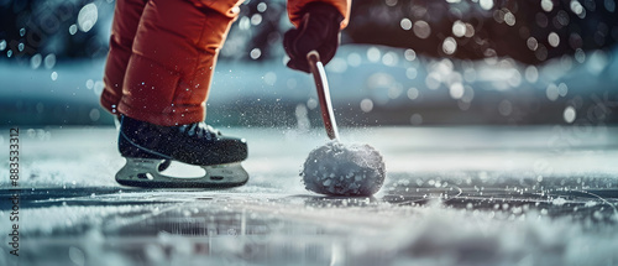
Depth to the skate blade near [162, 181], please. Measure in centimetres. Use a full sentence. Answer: The z-distance from the camera to the skate blade near [162, 181] is 235 centimetres.
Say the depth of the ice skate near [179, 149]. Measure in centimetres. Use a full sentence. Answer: Measured from the camera, the ice skate near [179, 149] is 235 centimetres away.
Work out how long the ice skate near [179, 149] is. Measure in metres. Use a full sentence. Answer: Tip to tip, the ice skate near [179, 149] measures about 0.28 metres.
